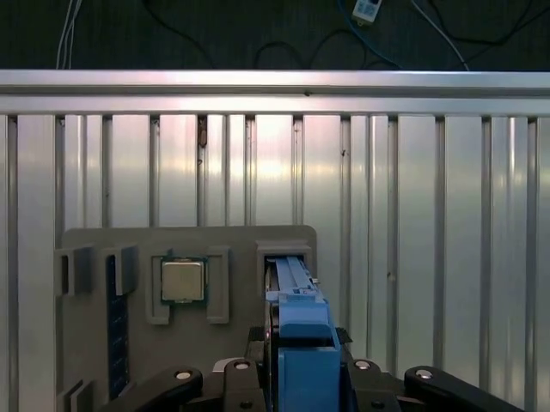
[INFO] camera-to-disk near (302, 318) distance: 122 mm
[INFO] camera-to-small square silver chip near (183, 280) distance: 264 mm
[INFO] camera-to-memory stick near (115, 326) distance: 260 mm
